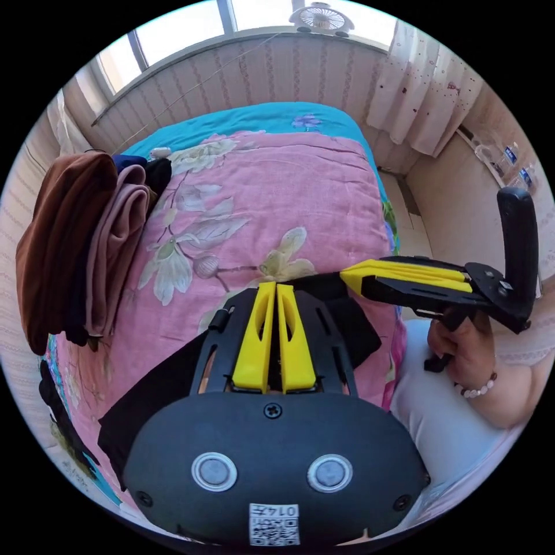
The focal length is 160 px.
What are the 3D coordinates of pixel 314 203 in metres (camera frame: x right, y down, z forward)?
(0.041, -0.091, 0.172)

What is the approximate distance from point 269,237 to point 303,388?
14.2 cm

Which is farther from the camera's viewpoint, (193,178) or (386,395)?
(193,178)

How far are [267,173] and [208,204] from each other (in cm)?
9.1

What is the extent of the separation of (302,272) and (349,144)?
248 millimetres

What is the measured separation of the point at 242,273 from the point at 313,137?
263mm

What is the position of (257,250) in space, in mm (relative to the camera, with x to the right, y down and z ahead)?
(-22, -33, 164)

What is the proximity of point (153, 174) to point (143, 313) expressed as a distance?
0.718 feet

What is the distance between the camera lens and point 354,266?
0.455 ft

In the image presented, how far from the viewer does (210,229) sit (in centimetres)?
17.6

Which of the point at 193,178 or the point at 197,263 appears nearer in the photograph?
the point at 197,263

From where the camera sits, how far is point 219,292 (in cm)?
15.7

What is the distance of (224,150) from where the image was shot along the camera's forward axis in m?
0.224

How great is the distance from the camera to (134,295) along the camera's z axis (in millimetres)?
163

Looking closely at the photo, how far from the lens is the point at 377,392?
0.129 m

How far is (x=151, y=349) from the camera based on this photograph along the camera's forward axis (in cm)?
14.6

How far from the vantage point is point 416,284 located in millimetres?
98

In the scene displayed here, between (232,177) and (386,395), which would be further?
(232,177)

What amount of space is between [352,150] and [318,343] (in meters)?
0.288

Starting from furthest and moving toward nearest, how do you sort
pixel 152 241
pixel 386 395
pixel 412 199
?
pixel 412 199 → pixel 152 241 → pixel 386 395

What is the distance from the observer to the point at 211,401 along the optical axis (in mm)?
47

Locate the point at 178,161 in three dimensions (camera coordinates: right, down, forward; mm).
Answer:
(-200, -239, 232)

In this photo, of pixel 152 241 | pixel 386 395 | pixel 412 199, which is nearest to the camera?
pixel 386 395
